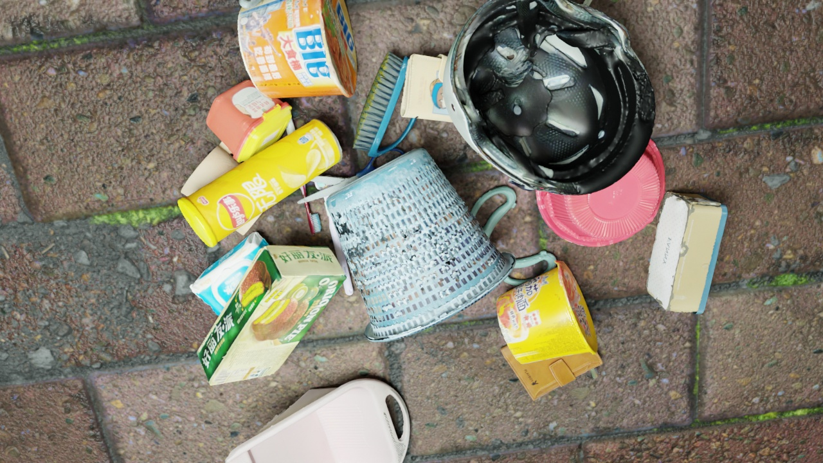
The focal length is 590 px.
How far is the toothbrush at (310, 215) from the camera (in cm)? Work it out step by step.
Edge pixels: (290, 120), (316, 233)
Actual size parallel to the image plane ≈ 16.8 cm
Apparent size = √((316 - 290)² + (233 - 120)²) = 116 px
Depth = focal length × actual size / apparent size = 590 × 16.8 / 116 = 85.4 cm
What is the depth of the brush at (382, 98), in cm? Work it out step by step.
Edge pixels: (406, 56), (372, 156)
Actual size parallel to the image plane ≈ 14.5 cm
Apparent size = √((406 - 372)² + (156 - 56)²) = 106 px
Depth = focal length × actual size / apparent size = 590 × 14.5 / 106 = 80.7 cm
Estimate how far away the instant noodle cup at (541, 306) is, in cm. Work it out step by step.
Edge pixels: (556, 260), (593, 354)
Actual size parallel to the image plane ≈ 14.8 cm
Apparent size = √((593 - 556)² + (354 - 260)²) = 101 px
Depth = focal length × actual size / apparent size = 590 × 14.8 / 101 = 86.5 cm
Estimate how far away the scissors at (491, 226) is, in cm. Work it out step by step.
Edge pixels: (481, 195), (524, 281)
Actual size parallel to the image plane ≈ 14.6 cm
Apparent size = √((524 - 481)² + (281 - 195)²) = 96 px
Depth = focal length × actual size / apparent size = 590 × 14.6 / 96 = 89.7 cm
